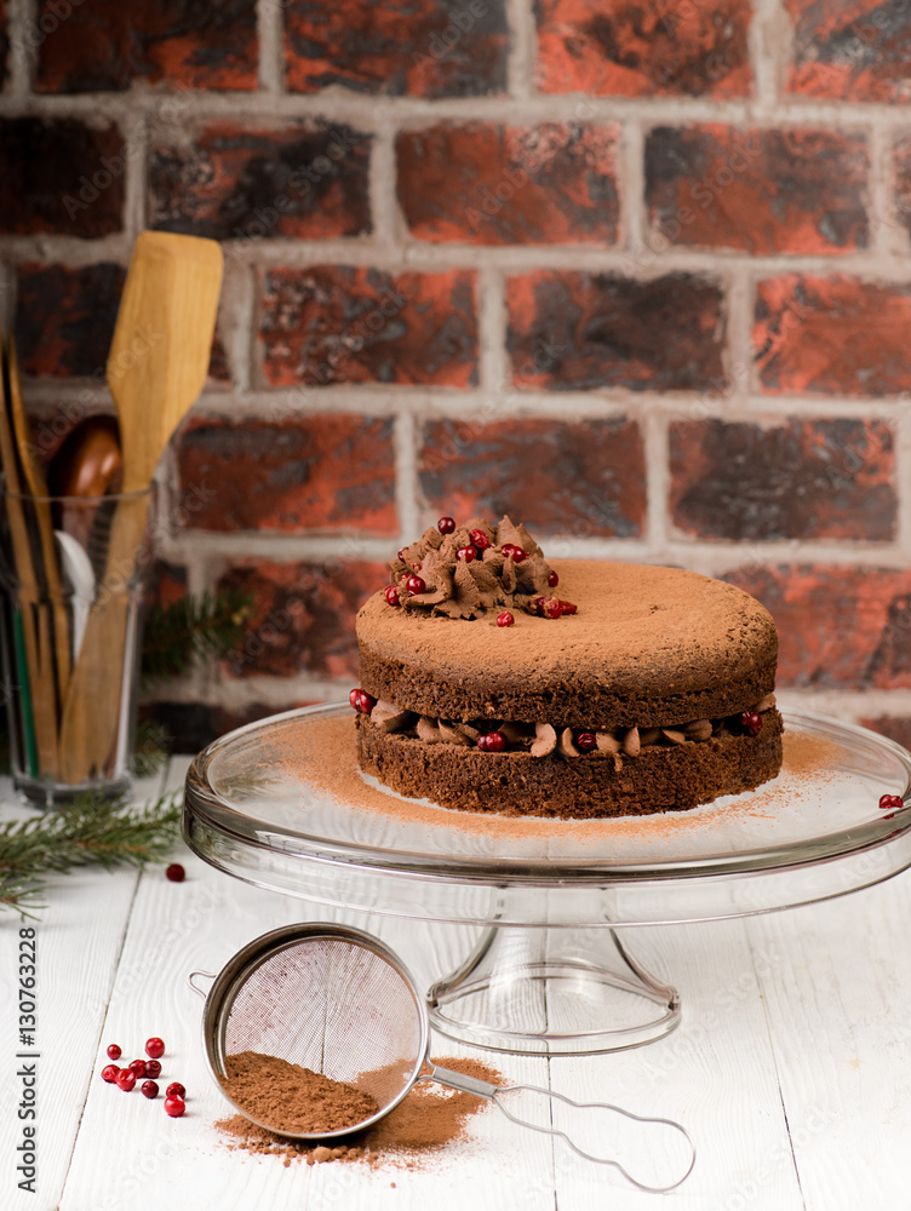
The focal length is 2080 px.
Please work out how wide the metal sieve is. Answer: 0.082 meters.
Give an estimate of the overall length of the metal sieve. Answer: 0.216 meters.
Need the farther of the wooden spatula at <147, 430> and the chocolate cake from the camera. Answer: The wooden spatula.
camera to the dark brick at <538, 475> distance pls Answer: 1.192 meters.
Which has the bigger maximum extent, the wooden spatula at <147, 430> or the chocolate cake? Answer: The wooden spatula.
